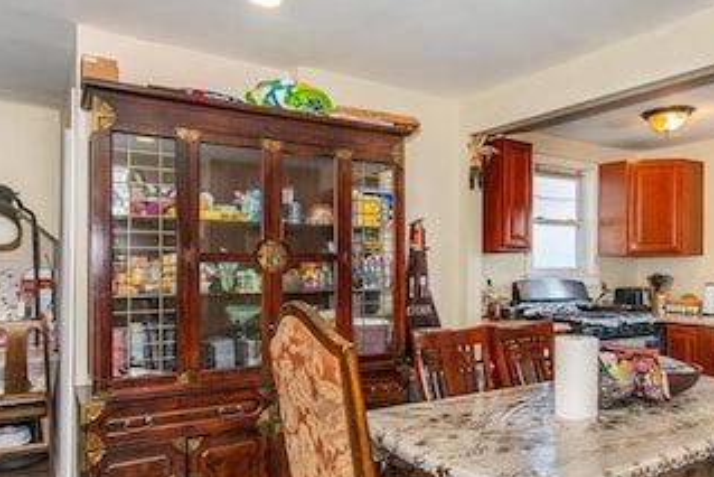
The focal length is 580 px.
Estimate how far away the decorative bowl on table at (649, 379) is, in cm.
206.2
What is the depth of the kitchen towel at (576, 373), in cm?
184.4
